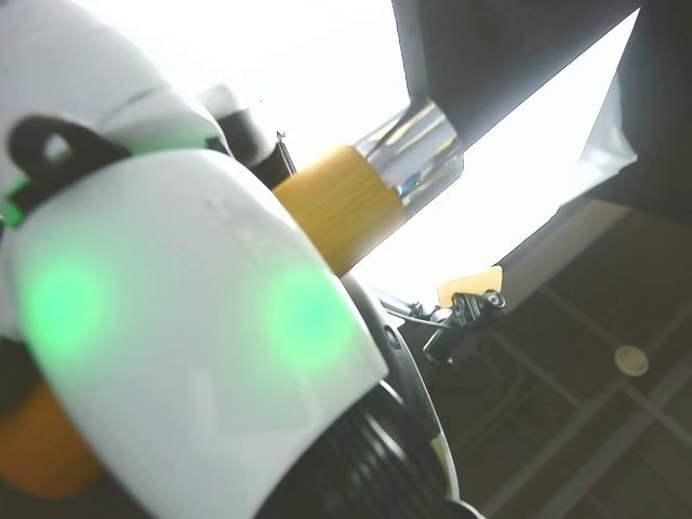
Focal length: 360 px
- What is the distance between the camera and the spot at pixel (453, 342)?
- 0.35 meters or so.
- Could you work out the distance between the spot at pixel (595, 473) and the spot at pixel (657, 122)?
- I get 1.67 meters.
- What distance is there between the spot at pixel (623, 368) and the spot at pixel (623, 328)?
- ~0.21 meters
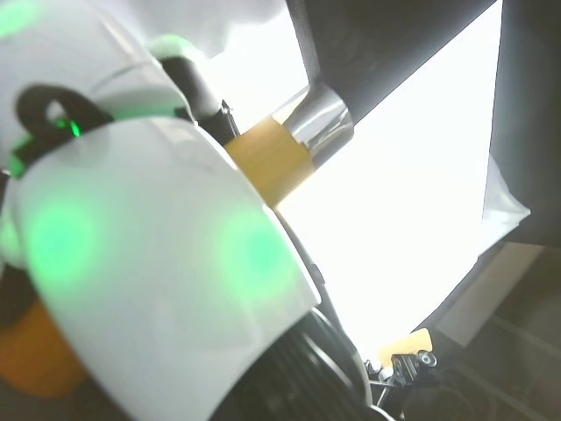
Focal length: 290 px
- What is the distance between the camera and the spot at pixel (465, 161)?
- 0.49 meters or so.
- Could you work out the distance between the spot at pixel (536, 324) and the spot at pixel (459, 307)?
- I get 0.42 meters.
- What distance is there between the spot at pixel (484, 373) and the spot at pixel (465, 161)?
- ~1.73 meters
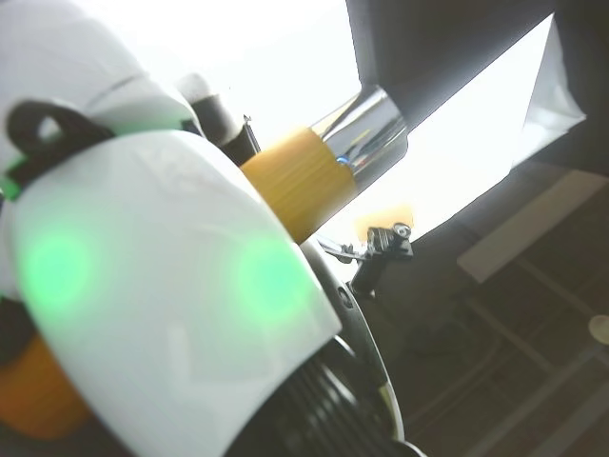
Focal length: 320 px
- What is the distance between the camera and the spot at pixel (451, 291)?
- 1.90 meters or so.
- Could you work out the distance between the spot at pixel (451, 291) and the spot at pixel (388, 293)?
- I get 0.38 meters.
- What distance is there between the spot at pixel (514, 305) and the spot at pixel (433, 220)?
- ~1.48 meters
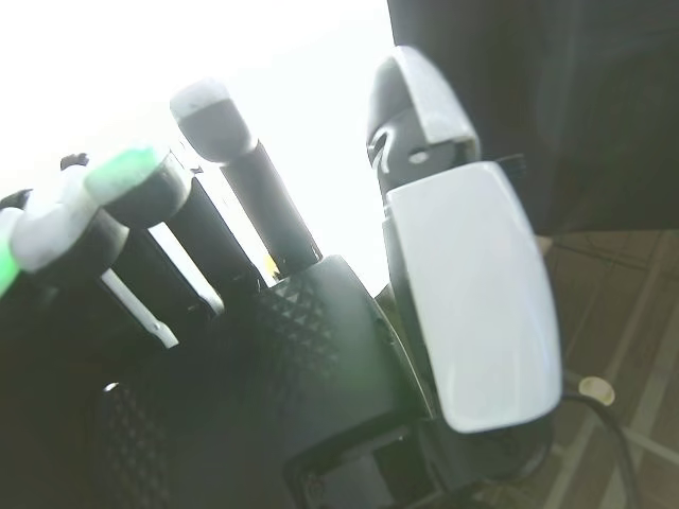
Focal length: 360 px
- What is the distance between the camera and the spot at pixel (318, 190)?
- 0.54 meters or so.
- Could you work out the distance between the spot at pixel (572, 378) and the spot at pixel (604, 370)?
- I get 0.18 meters.
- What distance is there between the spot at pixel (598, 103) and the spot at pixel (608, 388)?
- ~1.52 meters
